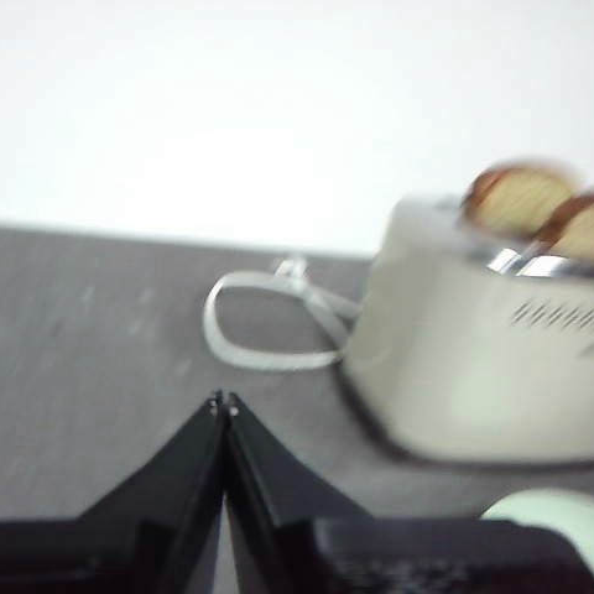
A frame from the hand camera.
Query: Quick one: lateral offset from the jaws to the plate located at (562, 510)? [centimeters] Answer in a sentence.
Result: Seen from the wrist camera, the plate located at (562, 510) is offset from the fingertips by 24.3 centimeters right.
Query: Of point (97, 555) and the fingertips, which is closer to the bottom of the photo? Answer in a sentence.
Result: Point (97, 555) is nearer the bottom of the photo than the fingertips.
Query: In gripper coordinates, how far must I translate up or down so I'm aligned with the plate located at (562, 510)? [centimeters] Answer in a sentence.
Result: In the end effector's frame, the vertical correction needed to align with the plate located at (562, 510) is 21.2 centimeters down.
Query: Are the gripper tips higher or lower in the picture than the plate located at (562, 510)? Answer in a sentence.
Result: The gripper tips are higher in the picture.
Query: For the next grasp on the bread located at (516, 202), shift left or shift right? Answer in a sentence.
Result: Measured against the claw, the bread located at (516, 202) lies right.
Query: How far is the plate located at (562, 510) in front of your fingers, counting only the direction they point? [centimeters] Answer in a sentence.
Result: The forward distance from the fingertips along the gripper's pointing direction to the plate located at (562, 510) is 20.9 centimeters.
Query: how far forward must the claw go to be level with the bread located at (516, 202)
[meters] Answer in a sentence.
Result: The along-axis distance from the fingertips to the bread located at (516, 202) works out to 0.347 meters.
